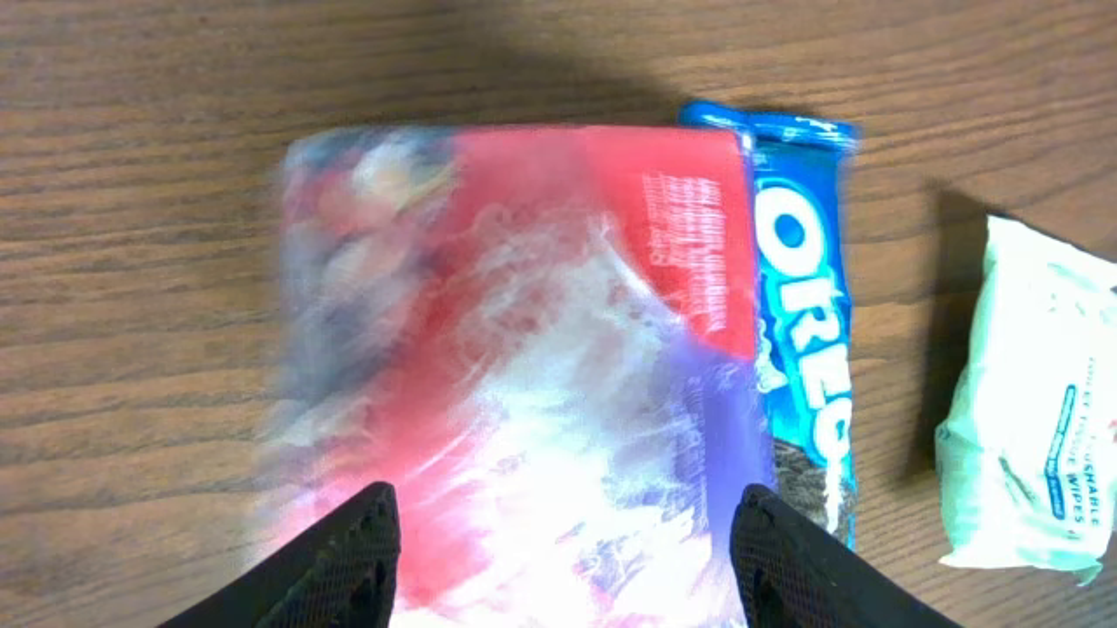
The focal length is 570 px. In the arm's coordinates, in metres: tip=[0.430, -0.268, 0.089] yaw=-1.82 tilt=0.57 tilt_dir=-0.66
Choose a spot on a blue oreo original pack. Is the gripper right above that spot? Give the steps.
Blue oreo original pack: at (805, 145)
Going straight down, the gripper lands at: (520, 473)
Gap right in the image ~ 0.109 m
Gap up in the image ~ 0.101 m
Image right, in the arm's axes = (cos(yaw), sin(yaw)) = (cos(-1.82), sin(-1.82)) = (-0.247, -0.969)
Image up, in the arm's axes = (-sin(yaw), cos(yaw)) = (0.969, -0.247)
Move = gap right * image right + gap up * image up = 0.109 * (-0.247, -0.969) + 0.101 * (0.969, -0.247) = (0.071, -0.131) m
New position = tip + move = (0.430, -0.268) + (0.071, -0.131) = (0.501, -0.399) m
Length of the move = sqrt(0.071**2 + (-0.131)**2) = 0.149 m
Lined up (within 0.02 m)? 0.149 >= 0.02, so no
